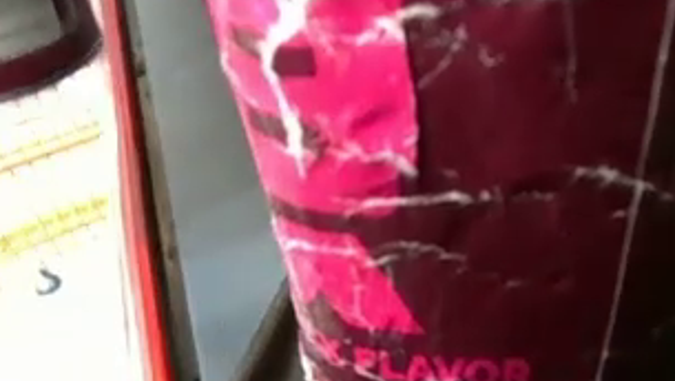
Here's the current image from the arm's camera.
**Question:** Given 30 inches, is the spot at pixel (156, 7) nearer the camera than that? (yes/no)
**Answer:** yes

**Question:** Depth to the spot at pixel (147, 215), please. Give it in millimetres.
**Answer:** 271 millimetres

